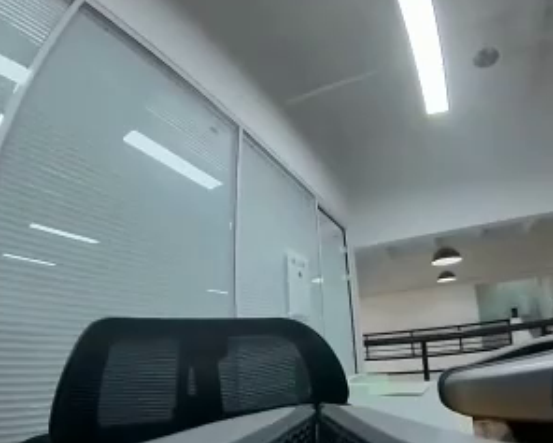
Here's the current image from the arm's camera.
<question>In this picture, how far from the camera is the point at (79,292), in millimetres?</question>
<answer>768 millimetres or so.</answer>
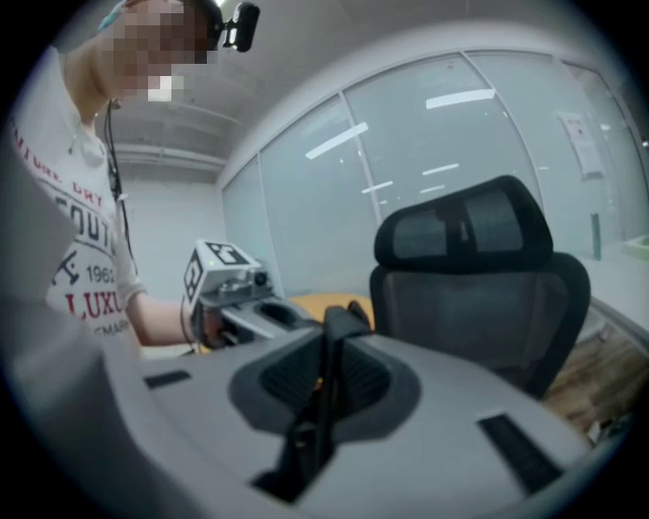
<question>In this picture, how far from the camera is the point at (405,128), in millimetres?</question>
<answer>750 millimetres or so.</answer>
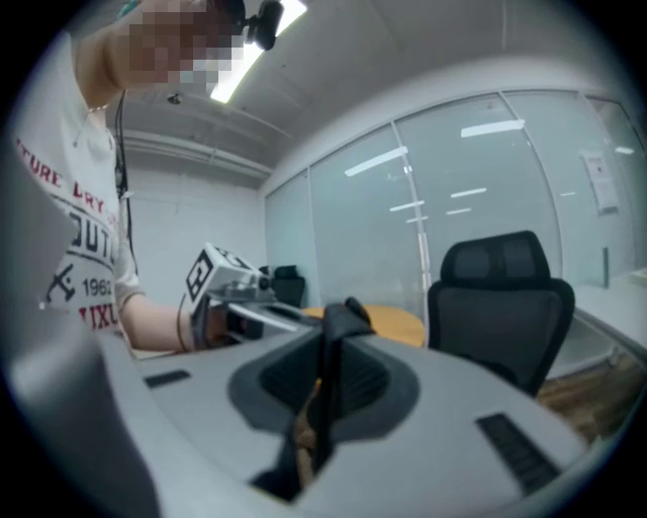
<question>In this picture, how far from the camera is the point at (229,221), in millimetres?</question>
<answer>2143 millimetres or so.</answer>
